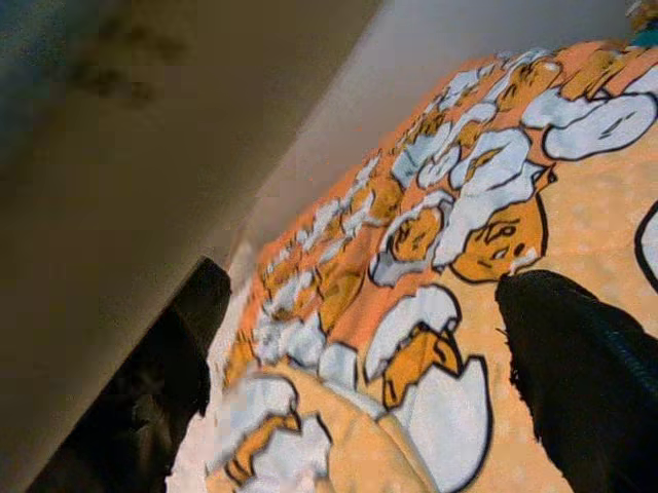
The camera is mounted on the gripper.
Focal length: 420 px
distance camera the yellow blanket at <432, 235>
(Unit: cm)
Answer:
58.2
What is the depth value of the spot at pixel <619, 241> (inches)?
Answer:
12.9
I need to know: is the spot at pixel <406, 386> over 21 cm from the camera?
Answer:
Yes.
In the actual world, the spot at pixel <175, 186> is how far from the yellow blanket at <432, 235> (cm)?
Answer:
54.6
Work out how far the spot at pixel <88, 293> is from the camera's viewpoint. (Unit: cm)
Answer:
6.1
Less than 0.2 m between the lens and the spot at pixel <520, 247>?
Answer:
No.
